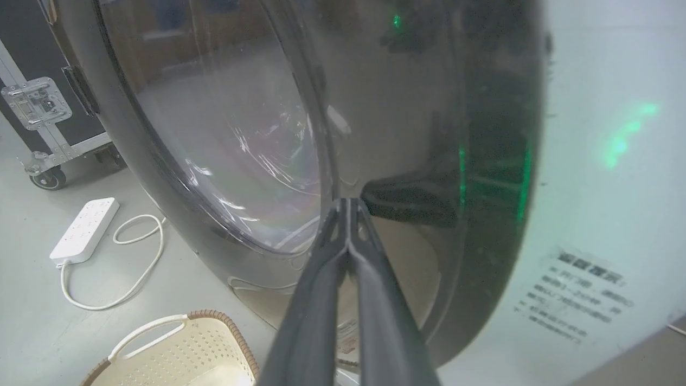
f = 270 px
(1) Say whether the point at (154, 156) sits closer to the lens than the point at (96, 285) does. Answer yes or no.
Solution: Yes
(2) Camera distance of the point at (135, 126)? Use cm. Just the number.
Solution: 32.5
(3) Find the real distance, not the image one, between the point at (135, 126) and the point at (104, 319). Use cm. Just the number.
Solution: 52.4
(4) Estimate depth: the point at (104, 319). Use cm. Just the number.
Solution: 57.1
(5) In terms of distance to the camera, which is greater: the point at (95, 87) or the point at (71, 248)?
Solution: point at (71, 248)
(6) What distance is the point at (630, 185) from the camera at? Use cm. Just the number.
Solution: 7.4
